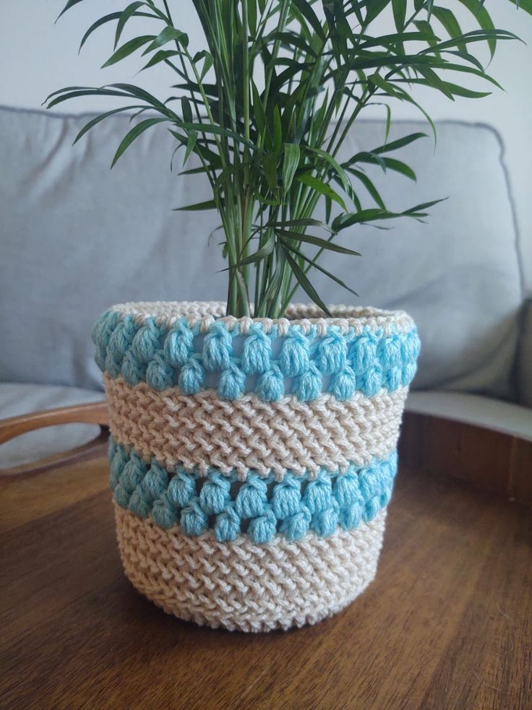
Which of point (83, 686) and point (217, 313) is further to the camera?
point (217, 313)

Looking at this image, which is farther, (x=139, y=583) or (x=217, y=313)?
(x=217, y=313)

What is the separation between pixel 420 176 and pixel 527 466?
1.51 ft

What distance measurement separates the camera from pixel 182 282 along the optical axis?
2.76 feet

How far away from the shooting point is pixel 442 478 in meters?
0.66

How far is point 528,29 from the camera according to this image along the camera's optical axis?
32.6 inches

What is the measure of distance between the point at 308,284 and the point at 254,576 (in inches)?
7.5

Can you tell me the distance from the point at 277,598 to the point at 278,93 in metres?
0.34

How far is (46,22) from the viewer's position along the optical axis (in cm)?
100

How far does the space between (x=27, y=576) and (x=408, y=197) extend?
27.4 inches

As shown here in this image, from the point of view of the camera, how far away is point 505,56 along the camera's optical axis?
0.86 m

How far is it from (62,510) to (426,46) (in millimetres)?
913

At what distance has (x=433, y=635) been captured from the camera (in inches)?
14.5

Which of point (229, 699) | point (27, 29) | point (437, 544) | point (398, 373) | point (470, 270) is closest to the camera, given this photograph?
point (229, 699)

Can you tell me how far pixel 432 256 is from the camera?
2.69ft

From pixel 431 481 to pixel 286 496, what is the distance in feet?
1.21

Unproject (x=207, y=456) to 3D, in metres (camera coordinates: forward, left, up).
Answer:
(0.34, 0.04, -0.06)

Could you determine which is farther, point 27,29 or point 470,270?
point 27,29

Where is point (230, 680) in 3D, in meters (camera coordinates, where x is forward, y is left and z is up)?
(0.32, 0.02, -0.19)

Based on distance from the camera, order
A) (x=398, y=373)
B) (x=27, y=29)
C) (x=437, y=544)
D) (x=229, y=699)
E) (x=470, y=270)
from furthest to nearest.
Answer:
(x=27, y=29), (x=470, y=270), (x=437, y=544), (x=398, y=373), (x=229, y=699)

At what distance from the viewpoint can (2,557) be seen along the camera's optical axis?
44cm

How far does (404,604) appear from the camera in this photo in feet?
1.32

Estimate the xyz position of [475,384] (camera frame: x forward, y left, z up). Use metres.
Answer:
(0.82, -0.32, -0.04)
